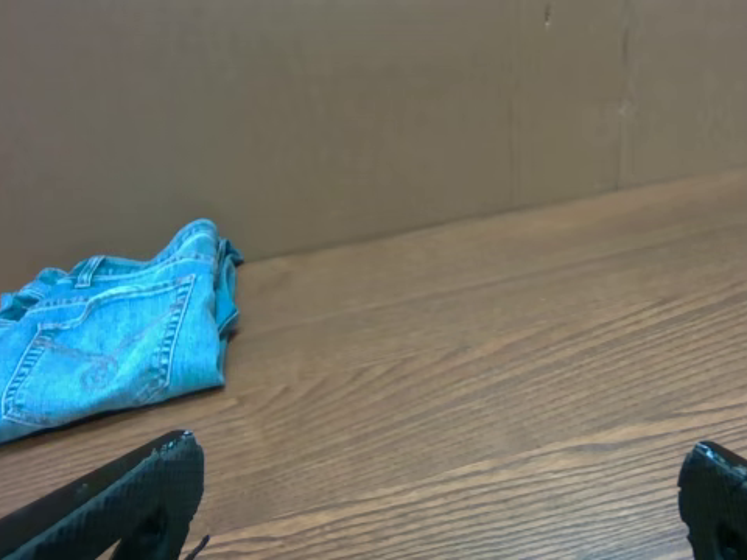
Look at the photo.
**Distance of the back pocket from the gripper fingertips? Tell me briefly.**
roughly 39.9 cm

